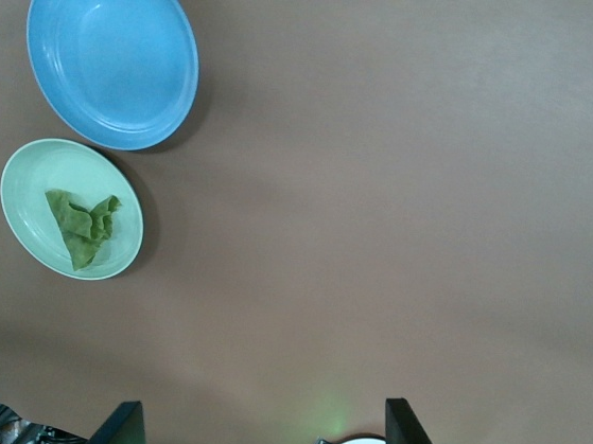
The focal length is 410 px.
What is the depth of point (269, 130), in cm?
48.9
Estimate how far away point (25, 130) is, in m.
0.535
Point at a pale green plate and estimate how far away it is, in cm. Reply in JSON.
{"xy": [47, 164], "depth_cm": 54.4}
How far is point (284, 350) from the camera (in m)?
0.623
